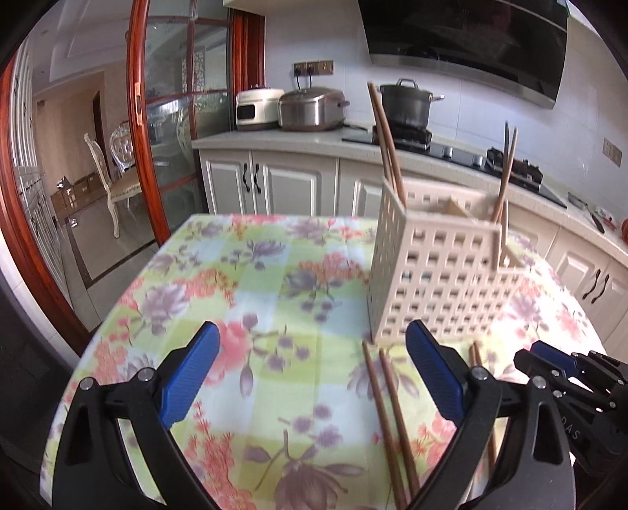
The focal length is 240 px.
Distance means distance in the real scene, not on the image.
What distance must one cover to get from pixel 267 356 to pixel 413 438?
0.517 feet

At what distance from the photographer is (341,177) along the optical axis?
0.746 m

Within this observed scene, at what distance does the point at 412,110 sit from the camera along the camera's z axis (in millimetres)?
689

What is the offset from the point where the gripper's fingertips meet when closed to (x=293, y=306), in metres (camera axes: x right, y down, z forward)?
(-0.022, 0.022, 0.146)

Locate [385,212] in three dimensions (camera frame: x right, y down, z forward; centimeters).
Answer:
(6.3, -4.0, 20.2)

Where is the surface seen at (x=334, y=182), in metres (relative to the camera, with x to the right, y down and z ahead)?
(0.072, -0.250, 0.773)

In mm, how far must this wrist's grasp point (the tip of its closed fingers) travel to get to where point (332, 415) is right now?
108

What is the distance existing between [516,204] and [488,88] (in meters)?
0.709

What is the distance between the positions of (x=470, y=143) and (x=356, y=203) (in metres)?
0.723

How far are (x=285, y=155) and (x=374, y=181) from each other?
33.3 centimetres

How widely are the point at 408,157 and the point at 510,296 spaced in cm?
51.5

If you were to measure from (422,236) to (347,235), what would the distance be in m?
0.255

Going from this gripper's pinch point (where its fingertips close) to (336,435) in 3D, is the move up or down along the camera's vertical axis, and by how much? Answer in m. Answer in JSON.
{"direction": "down", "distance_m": 0.109}

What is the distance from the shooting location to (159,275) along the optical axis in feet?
1.036

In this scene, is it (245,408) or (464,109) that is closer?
(245,408)

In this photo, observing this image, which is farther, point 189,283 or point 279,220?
point 279,220

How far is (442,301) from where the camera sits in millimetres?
189

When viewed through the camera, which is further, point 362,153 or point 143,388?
point 362,153

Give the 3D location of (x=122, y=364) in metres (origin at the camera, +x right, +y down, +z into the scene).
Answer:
(-0.214, 0.119, 0.189)

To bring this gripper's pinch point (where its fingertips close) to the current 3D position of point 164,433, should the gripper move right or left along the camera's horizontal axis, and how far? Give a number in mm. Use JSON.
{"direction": "left", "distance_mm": 39}

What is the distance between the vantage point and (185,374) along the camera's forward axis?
0.075m

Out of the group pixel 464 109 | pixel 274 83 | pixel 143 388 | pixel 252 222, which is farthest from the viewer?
pixel 274 83

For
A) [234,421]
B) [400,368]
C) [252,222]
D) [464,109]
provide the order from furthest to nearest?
1. [464,109]
2. [252,222]
3. [400,368]
4. [234,421]

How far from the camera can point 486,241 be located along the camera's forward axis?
0.148 m

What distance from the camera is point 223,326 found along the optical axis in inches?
9.81

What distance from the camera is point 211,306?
0.273 meters

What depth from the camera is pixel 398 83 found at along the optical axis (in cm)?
70.3
